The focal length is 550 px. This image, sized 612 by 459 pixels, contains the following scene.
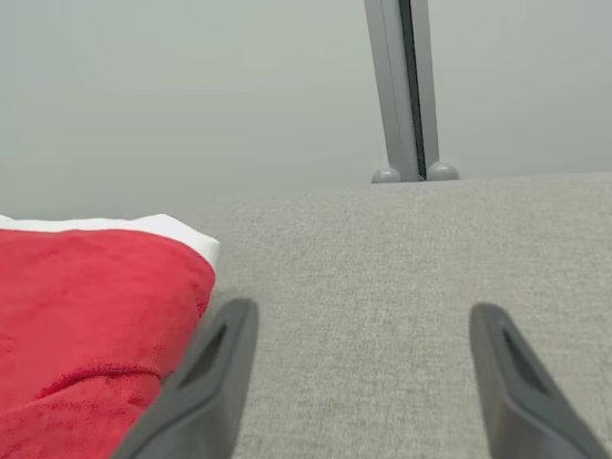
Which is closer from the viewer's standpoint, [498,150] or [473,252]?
[473,252]

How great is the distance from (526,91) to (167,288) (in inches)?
19.87

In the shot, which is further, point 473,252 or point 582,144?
point 582,144

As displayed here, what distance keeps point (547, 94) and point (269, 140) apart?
0.334 metres

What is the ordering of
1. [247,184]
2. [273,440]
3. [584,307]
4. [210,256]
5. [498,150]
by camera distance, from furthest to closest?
[247,184], [498,150], [210,256], [584,307], [273,440]

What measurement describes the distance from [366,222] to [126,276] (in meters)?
0.153

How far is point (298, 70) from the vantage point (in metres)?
0.657

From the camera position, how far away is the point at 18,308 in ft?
0.768

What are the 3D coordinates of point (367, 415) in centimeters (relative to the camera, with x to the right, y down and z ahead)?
(2.3, 7.1, 20.0)

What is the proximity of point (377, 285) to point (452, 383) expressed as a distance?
0.077 metres

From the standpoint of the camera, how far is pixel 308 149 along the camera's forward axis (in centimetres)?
70.1

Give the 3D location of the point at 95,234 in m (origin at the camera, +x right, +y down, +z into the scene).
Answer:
(-0.095, 0.003, 0.260)

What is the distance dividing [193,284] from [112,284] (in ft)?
0.105

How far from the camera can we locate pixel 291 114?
68.5cm

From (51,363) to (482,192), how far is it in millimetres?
261

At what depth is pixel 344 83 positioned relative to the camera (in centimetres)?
64.9

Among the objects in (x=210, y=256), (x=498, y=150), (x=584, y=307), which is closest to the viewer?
(x=584, y=307)

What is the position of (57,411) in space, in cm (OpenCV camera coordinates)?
(-8.2, 6.1, 18.4)

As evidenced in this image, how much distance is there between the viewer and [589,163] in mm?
608

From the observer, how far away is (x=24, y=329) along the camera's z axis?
22.5 cm

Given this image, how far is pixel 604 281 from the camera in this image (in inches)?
9.33

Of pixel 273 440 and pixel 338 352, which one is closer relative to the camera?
pixel 273 440

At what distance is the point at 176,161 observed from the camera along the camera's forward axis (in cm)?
76.8
